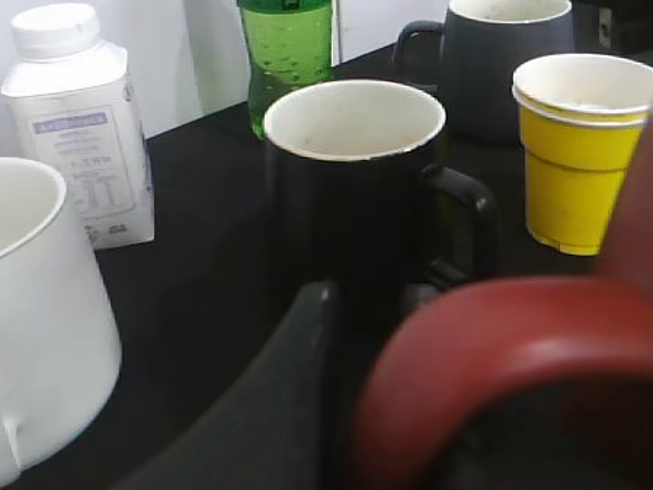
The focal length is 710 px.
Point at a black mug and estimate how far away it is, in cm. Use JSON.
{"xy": [357, 173], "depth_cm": 28.3}
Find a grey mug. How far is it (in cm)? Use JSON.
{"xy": [495, 29], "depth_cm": 44.1}
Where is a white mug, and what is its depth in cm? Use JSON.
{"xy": [5, 338], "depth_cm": 23.2}
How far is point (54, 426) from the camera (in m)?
0.255
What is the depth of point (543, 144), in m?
0.343
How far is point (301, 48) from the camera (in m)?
0.453
